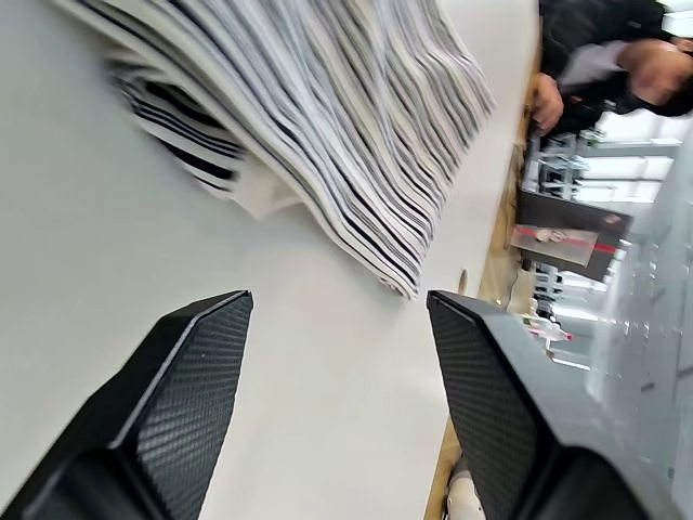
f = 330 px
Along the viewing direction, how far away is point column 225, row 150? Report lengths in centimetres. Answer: About 12.7 cm.
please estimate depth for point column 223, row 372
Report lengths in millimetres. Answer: Its depth is about 86 mm.
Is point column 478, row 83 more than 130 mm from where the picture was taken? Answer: yes
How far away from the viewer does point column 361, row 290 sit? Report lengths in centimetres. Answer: Approximately 25.3 cm.
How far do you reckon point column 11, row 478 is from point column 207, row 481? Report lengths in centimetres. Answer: Looks like 8.4 cm.
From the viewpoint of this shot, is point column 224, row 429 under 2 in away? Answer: no
